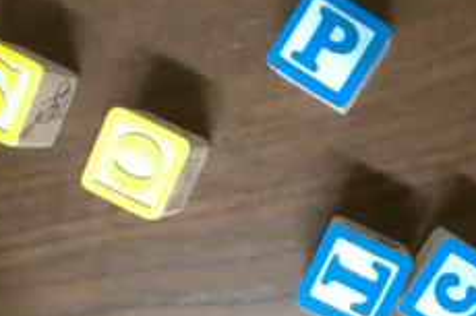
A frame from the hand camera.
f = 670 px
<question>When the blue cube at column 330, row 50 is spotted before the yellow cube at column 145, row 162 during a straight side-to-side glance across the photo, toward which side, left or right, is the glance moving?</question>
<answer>left</answer>
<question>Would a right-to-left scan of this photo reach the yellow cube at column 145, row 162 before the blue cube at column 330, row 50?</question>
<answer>no</answer>
